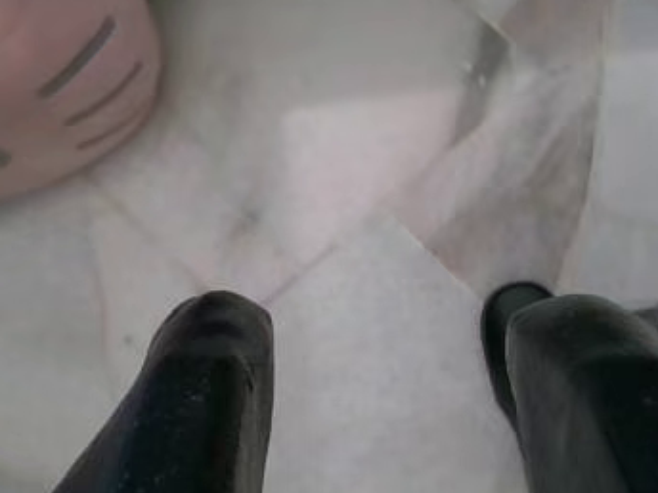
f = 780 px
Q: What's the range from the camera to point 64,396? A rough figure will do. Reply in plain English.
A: The camera depth at point 64,396 is 26 inches.
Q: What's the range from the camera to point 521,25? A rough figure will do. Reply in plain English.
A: The camera depth at point 521,25 is 24 inches.
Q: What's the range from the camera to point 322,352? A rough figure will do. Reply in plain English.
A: The camera depth at point 322,352 is 25 inches.
